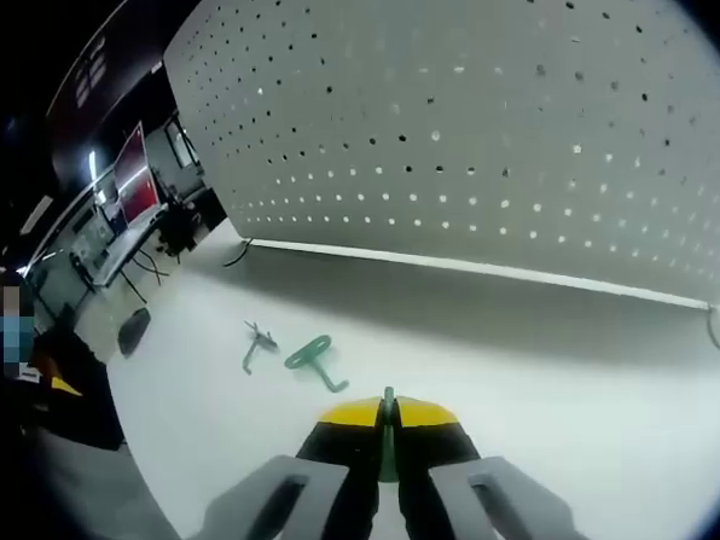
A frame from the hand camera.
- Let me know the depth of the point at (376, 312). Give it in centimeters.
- roughly 22 cm
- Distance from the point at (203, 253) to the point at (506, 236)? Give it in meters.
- roughly 0.52 m
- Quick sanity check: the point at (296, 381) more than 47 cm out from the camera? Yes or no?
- no
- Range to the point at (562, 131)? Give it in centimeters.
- roughly 11 cm
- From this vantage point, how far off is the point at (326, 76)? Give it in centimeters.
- roughly 16 cm
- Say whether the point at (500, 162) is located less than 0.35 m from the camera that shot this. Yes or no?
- yes
